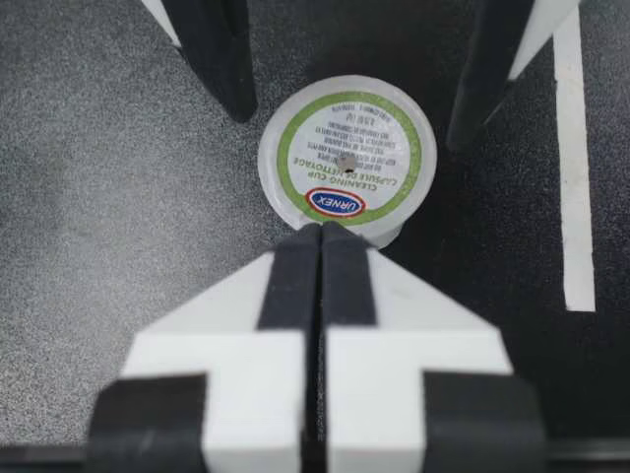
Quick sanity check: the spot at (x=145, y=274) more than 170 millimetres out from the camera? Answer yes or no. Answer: Yes.
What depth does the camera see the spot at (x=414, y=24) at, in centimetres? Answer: 22.6 centimetres.
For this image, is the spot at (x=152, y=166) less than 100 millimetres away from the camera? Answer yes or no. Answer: No.
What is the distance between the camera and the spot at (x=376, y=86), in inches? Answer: 7.0 inches.
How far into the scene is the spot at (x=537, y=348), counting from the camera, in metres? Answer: 0.189 metres.
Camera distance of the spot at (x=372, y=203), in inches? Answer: 6.7 inches.
